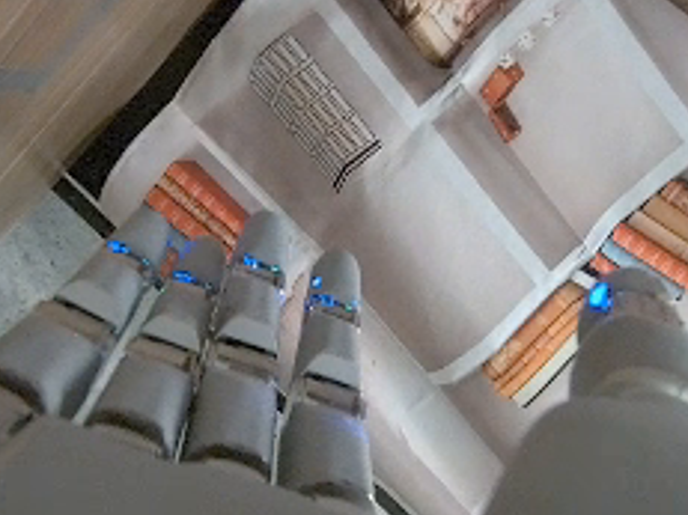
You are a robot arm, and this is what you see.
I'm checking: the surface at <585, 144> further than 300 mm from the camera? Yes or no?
yes

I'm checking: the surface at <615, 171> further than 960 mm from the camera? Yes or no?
no

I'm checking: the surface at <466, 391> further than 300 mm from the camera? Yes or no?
yes

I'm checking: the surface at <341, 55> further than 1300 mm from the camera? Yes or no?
no

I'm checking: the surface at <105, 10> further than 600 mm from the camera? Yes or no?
no

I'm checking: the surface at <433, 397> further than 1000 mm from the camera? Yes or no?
no

